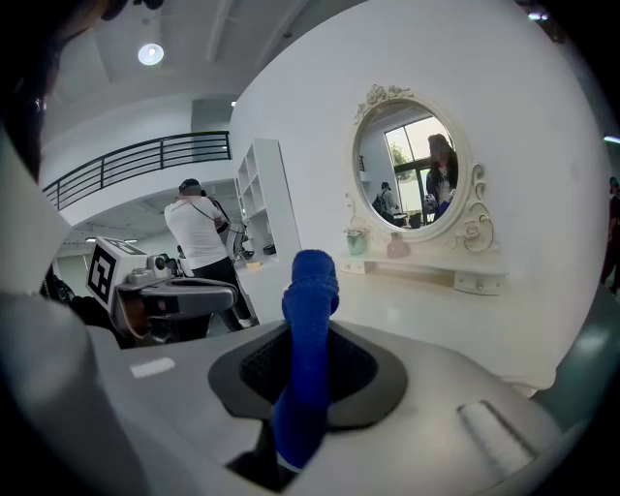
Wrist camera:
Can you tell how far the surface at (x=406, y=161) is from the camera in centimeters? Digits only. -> 51.1
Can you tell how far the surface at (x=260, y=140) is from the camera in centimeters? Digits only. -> 111.0
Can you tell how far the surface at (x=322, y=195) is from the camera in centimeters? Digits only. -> 98.9
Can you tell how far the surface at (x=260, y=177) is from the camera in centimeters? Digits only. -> 114.4
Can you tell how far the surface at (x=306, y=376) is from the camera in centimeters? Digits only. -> 6.9
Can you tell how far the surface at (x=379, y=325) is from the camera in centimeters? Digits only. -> 35.7
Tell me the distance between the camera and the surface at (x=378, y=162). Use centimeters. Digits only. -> 60.1
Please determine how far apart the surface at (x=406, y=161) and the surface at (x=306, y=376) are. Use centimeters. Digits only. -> 75.1
